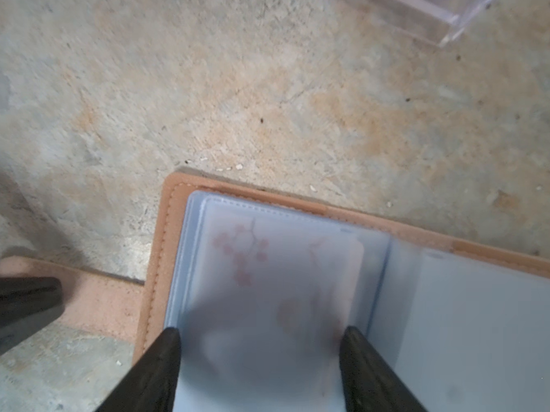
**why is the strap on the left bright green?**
it isn't green, it's tan

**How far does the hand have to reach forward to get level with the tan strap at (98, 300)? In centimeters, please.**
1.3 centimeters

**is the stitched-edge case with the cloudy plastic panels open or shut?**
open, lying flat

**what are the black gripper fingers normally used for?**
they're used to grab and hold things.

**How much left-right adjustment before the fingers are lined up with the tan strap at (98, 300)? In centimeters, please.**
Left: 6.2 centimeters

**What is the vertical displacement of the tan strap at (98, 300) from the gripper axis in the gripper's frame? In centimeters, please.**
Up: 0.3 centimeters

